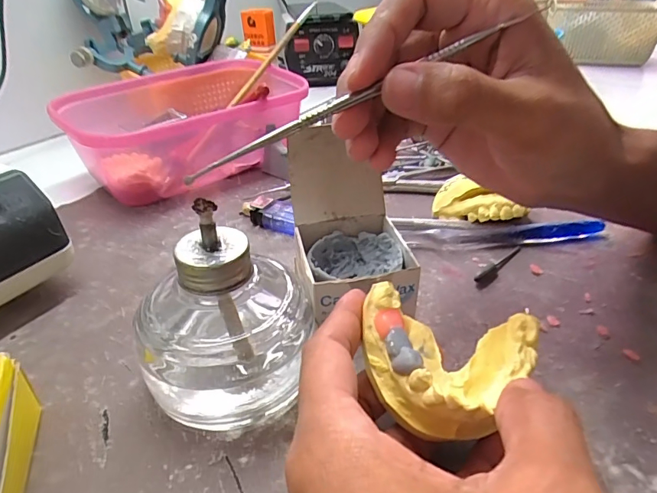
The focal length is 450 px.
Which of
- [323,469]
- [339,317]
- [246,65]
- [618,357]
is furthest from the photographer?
[246,65]

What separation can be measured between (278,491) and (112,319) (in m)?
0.134

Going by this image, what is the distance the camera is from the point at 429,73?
6.28 inches

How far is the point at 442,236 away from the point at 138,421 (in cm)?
20.2

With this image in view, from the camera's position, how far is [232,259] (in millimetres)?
169

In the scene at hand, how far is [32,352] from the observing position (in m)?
0.223

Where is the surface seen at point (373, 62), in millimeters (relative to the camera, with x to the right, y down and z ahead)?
(16, -66, 162)

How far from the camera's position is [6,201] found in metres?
0.228

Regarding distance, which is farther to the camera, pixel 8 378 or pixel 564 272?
pixel 564 272

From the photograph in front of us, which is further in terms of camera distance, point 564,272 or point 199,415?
point 564,272

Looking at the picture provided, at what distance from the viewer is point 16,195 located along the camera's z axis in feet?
0.759

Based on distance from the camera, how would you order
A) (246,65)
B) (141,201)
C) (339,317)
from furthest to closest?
(246,65), (141,201), (339,317)

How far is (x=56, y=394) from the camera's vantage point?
0.660 ft

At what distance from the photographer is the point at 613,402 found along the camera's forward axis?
0.637 ft

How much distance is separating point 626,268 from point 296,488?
0.835 ft

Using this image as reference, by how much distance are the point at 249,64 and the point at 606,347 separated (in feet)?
1.293

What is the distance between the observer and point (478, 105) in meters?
0.157

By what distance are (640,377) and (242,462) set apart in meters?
0.179

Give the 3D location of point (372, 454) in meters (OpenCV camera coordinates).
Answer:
(0.010, 0.048, 0.105)

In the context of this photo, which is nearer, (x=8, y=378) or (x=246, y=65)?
(x=8, y=378)

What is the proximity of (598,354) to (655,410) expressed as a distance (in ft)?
0.110

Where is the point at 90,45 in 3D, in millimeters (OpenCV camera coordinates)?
(-229, -194, 436)

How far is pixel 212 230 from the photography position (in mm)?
170
